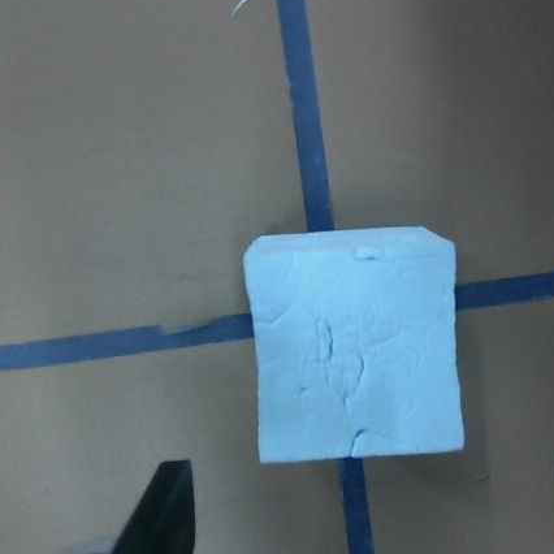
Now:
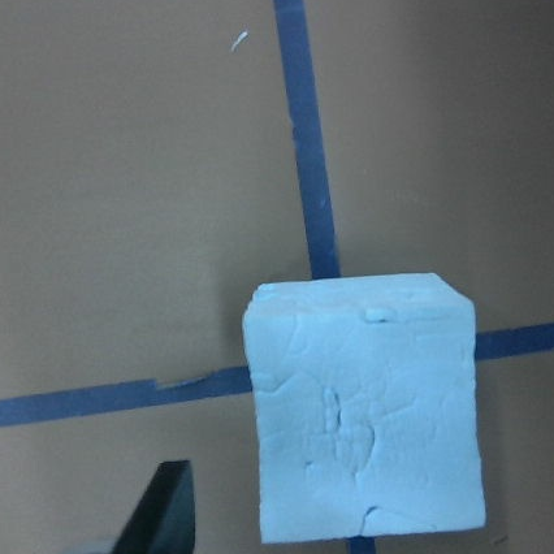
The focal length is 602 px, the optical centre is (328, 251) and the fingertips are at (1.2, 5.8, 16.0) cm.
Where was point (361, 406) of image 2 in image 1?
[351, 337]
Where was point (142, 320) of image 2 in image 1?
[149, 270]
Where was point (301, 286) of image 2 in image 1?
[297, 236]
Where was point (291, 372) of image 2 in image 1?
[288, 305]
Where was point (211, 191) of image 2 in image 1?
[213, 148]
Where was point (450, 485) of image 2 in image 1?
[432, 410]
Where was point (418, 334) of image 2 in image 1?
[403, 271]
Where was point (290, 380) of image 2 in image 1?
[286, 312]
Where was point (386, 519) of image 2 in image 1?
[374, 441]
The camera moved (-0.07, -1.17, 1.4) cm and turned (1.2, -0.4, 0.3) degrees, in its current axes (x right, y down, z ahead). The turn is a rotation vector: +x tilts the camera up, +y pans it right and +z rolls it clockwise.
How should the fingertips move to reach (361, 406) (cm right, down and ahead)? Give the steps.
In image 1: (351, 337)
Lens distortion: small
With the camera's turn undone = (351, 337) rotated by (-1.2, 0.4, -0.3) degrees = (356, 350)
Parallax in y = 350 − 406 = -56 px
Pixels from centre = 350 − 251 = 99 px
Depth = (focal length × move down − pixels from centre × move ahead) / parallax = (602 × (-1.17) − 99 × 1.4) / (-56) = (-704.34 − 138.6) / (-56) = -842.94 / (-56) = 15.1 cm
Right of the camera = (x − centre x) × depth / focal length = (361 − 328) × 15.1 / 602 = 0.8 cm
Down from the camera = (y − centre y) × depth / focal length = (406 − 251) × 15.1 / 602 = 3.9 cm
From the fingertips = (right, down, depth) − fingertips = (0.8, 3.9, 15.1) − (1.2, 5.8, 16.0) = (-0.4, -1.9, -0.9) cm
Between the fingers? no
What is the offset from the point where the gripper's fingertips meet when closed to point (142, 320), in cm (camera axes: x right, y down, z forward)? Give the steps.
In image 1: (149, 270)
Lens distortion: small
With the camera's turn undone = (149, 270) rotated by (-1.2, 0.4, -0.3) degrees = (154, 284)
Parallax in y = 284 − 320 = -36 px
Pixels from centre = 284 − 251 = 33 px
Depth = (focal length × move down − pixels from centre × move ahead) / parallax = (602 × (-1.17) − 33 × 1.4) / (-36) = (-704.34 − 46.2) / (-36) = -750.54 / (-36) = 20.8 cm
Right of the camera = (x − centre x) × depth / focal length = (142 − 328) × 20.8 / 602 = -6.4 cm
Down from the camera = (y − centre y) × depth / focal length = (320 − 251) × 20.8 / 602 = 2.4 cm
From the fingertips = (right, down, depth) − fingertips = (-6.4, 2.4, 20.8) − (1.2, 5.8, 16.0) = (-7.6, -3.4, 4.8) cm
Between the fingers? no
